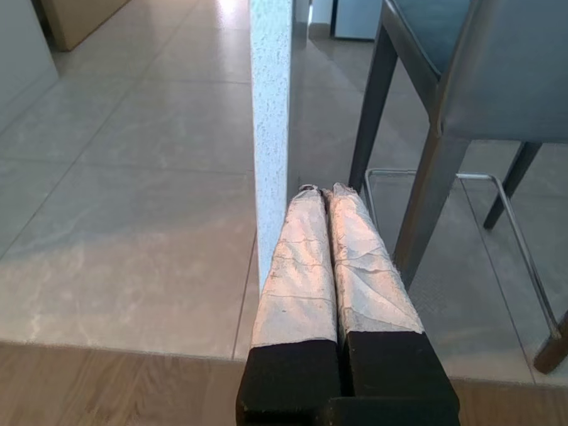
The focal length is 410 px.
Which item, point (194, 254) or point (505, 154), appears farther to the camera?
point (505, 154)

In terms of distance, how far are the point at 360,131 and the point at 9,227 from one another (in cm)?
95.3

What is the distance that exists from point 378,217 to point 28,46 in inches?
55.98

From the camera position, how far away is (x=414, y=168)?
1.350 metres

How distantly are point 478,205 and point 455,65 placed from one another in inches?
35.65

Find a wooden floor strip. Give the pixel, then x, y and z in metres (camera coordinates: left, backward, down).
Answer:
(41, 394), at (0.466, -0.775, 0.351)

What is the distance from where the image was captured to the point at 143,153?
1368mm

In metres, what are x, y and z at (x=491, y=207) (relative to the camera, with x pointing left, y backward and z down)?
(-0.571, -1.112, -0.013)

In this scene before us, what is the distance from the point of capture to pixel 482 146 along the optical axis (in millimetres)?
1456

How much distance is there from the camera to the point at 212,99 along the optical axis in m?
1.639

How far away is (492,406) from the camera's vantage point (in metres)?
0.782

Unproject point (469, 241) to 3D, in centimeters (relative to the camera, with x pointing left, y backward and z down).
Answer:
(-50.8, -110.7, 8.0)

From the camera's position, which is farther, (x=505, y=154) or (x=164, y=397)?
(x=505, y=154)

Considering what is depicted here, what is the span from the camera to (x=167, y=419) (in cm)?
74.7

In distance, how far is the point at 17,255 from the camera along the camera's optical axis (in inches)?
40.40

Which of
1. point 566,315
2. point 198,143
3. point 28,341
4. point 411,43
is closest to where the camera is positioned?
point 411,43

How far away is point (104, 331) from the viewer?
87.5 cm

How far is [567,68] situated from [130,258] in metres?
0.950
